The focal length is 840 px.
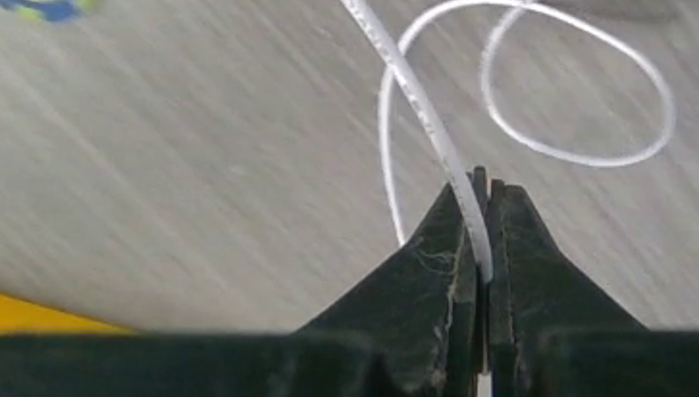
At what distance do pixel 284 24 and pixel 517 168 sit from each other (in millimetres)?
71

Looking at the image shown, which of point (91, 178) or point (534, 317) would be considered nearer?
point (534, 317)

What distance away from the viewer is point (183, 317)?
0.283 meters

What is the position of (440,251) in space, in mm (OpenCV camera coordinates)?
(12, 7, 107)

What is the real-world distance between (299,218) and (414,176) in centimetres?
3.9

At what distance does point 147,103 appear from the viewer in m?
0.240

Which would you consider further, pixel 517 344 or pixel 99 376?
pixel 517 344

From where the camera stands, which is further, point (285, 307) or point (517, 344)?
point (285, 307)

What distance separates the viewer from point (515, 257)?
103 mm

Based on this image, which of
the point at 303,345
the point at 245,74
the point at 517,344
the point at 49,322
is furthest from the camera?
the point at 49,322

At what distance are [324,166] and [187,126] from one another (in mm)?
40

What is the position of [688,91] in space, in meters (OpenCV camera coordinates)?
(0.082, -0.025, 0.190)

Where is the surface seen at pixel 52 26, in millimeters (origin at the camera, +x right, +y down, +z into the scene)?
(-78, -47, 235)

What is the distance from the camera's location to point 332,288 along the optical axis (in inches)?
10.20

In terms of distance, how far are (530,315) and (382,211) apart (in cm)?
15.3

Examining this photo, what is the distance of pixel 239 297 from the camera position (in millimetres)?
272

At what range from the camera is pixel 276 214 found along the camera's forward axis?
0.249m

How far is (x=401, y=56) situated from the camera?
7.70 inches

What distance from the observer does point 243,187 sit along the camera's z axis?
24.7cm

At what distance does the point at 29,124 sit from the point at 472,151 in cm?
12.9

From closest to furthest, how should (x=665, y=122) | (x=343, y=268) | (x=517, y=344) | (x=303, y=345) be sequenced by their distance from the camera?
1. (x=303, y=345)
2. (x=517, y=344)
3. (x=665, y=122)
4. (x=343, y=268)

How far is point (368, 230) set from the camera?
0.796 ft

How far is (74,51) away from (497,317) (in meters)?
0.183
